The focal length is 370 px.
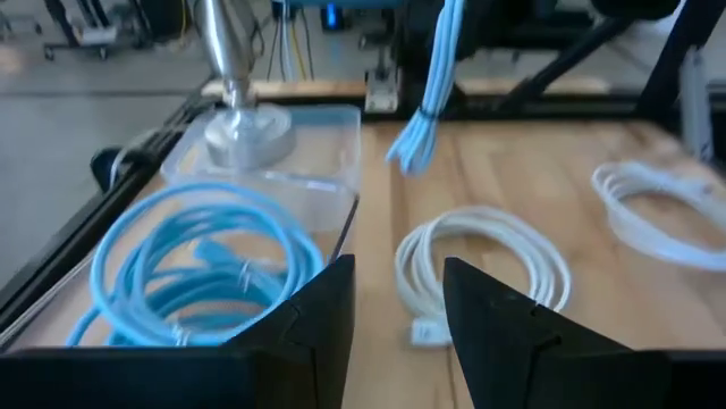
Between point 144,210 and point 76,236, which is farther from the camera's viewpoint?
point 76,236

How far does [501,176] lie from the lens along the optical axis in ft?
1.518

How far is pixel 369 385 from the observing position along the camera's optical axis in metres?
0.269

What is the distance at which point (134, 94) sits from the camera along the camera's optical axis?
9.988ft

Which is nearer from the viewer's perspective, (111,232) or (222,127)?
(111,232)

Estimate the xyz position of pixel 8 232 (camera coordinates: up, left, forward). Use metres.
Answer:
(-0.119, 1.801, 1.832)

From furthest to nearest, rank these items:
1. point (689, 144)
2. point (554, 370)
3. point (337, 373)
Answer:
point (689, 144) > point (337, 373) > point (554, 370)

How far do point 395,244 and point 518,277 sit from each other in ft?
0.398

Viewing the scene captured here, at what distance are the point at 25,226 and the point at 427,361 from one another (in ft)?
7.878

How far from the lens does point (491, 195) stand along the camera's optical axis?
1.422 feet

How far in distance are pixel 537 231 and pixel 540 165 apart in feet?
0.442

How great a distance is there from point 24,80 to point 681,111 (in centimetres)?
466.0

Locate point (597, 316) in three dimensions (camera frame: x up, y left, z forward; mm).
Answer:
(-90, -193, 304)

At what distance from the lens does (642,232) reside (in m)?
0.359

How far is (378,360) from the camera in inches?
11.17

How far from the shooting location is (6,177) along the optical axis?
219.7 cm

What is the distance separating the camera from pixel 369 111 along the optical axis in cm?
57.6
